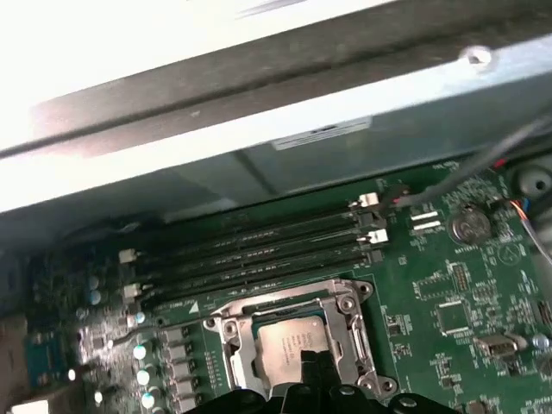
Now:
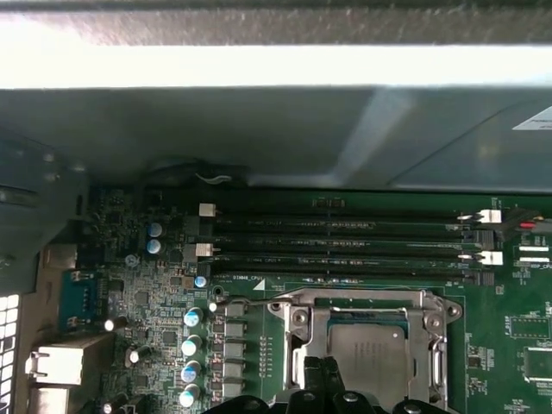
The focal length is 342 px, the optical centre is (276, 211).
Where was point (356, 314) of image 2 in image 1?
[280, 313]
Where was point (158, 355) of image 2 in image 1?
[123, 390]
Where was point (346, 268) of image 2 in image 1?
[263, 275]
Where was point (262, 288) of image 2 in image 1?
[196, 310]
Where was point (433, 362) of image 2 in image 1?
[355, 339]
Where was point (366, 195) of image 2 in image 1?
[266, 206]
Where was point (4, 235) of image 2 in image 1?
out of view
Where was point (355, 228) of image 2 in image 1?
[263, 237]
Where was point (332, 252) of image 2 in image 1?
[247, 263]
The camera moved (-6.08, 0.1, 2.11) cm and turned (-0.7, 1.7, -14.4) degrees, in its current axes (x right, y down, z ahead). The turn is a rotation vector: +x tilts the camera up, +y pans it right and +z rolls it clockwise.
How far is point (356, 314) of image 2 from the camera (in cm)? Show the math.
In image 1: (280, 313)
Lens distortion: small
Without the rotation = (280, 313) rotated by (0.7, -1.7, 14.4) degrees = (245, 305)
Disparity in x = 245 - 356 = -111 px
Pixels from centre = 245 - 276 = -31 px
Depth = (focal length · move right - pixels from centre · move ahead) / disparity = (342 · (-6.08) - (-31) · 2.11) / (-111) = (-2079.36 - (-65.41)) / (-111) = -2013.95 / (-111) = 18.1 cm
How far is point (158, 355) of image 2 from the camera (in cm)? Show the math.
In image 1: (123, 390)
Lens distortion: small
Without the rotation = (123, 390) rotated by (0.7, -1.7, 14.4) degrees = (72, 342)
Disparity in x = 72 - 158 = -86 px
Pixels from centre = 72 - 276 = -204 px
Depth = (focal length · move right - pixels from centre · move ahead) / disparity = (342 · (-6.08) - (-204) · 2.11) / (-86) = (-2079.36 - (-430.44)) / (-86) = -1648.92 / (-86) = 19.2 cm
